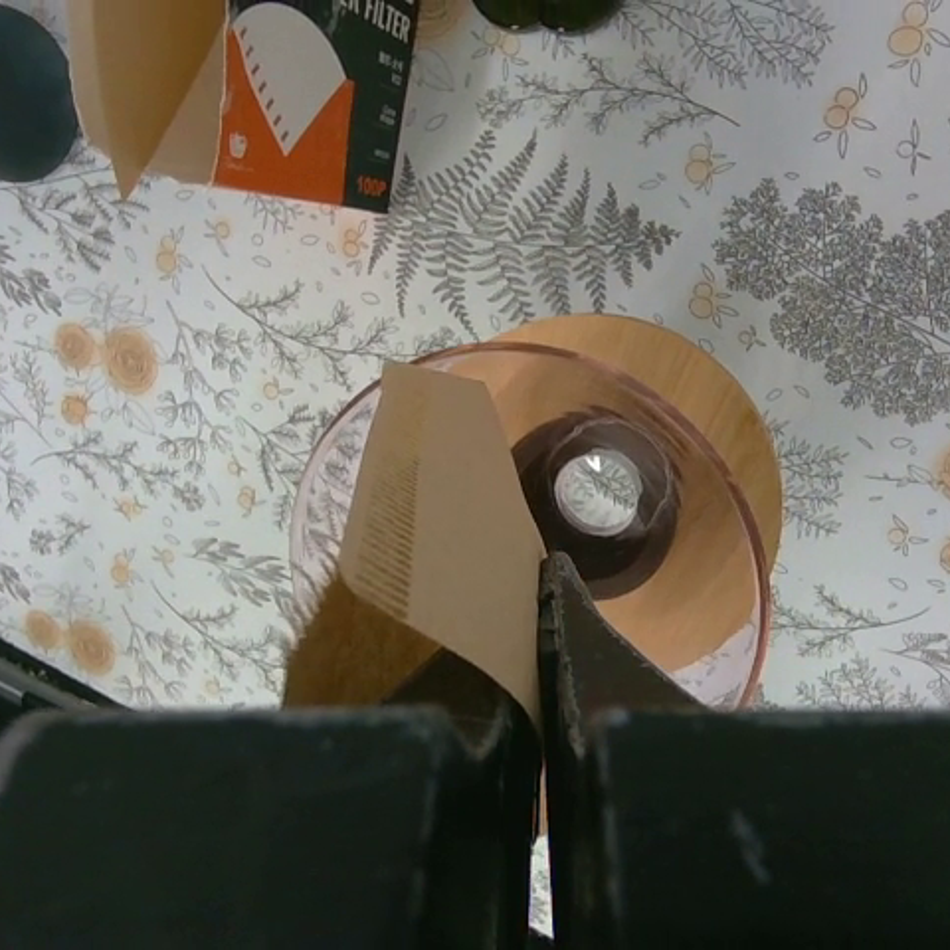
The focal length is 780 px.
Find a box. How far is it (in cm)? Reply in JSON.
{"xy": [272, 97], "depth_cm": 29.0}
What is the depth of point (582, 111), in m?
0.354
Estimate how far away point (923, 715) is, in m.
0.034
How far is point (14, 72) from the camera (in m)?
0.391
